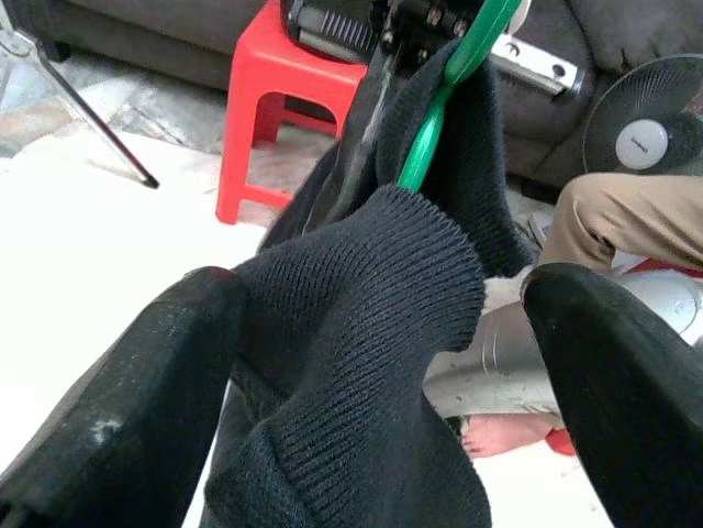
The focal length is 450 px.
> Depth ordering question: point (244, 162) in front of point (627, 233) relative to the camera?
no
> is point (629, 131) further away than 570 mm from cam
yes
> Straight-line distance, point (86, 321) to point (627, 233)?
roughly 1037 mm
